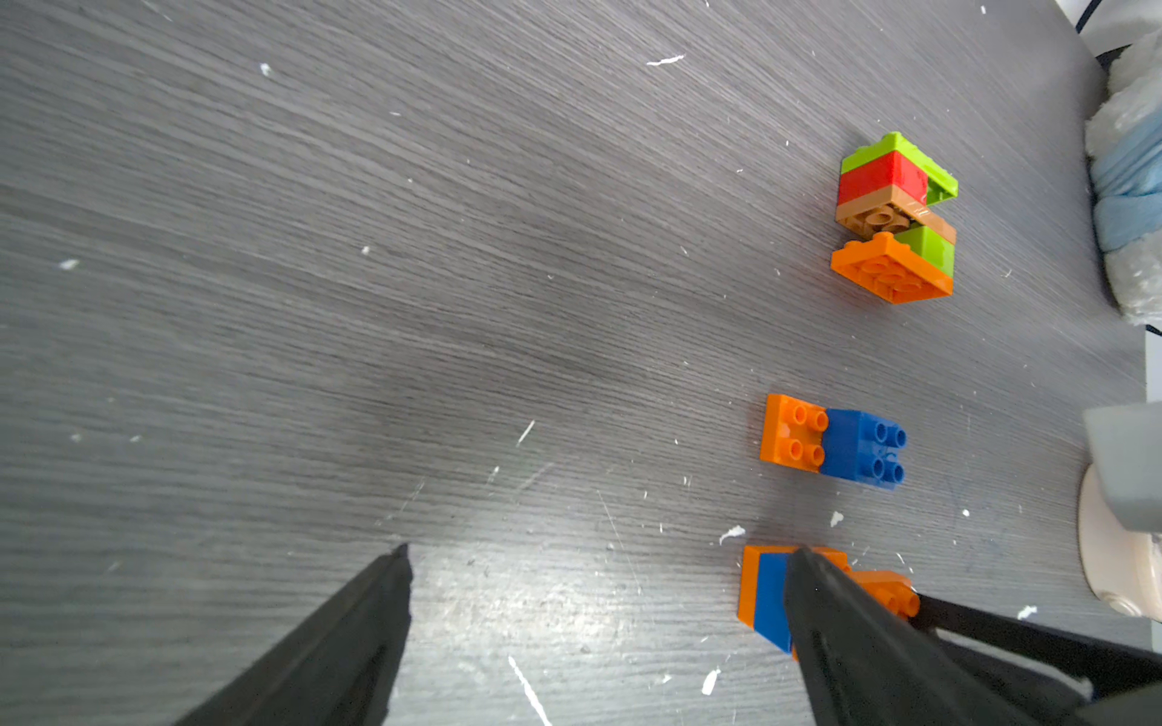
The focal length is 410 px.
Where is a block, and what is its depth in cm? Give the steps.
Location: (796, 419)
Edge pixels: (790, 466), (800, 401)
Apparent size = √((800 − 790)² + (466 − 401)²) = 66 px
Actual size ≈ 3.0 cm
Distance = focal length × actual size / apparent size = 410 × 3.0 / 66 = 18.6 cm
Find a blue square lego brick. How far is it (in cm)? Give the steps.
Location: (865, 442)
Edge pixels: (856, 481), (872, 415)
Apparent size = √((872 − 856)² + (481 − 415)²) = 68 px
Actual size ≈ 3.0 cm
Distance = focal length × actual size / apparent size = 410 × 3.0 / 68 = 18.1 cm
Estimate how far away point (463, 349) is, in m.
0.15
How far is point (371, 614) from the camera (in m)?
0.08
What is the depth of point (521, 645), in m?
0.15
